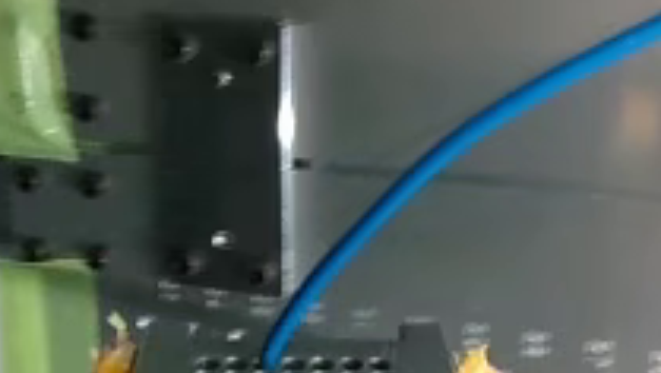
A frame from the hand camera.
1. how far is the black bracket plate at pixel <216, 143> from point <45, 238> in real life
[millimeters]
90
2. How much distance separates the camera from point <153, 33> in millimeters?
347
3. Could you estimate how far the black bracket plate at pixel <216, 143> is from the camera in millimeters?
345
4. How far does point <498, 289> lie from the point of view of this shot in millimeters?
324
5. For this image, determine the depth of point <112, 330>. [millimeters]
380
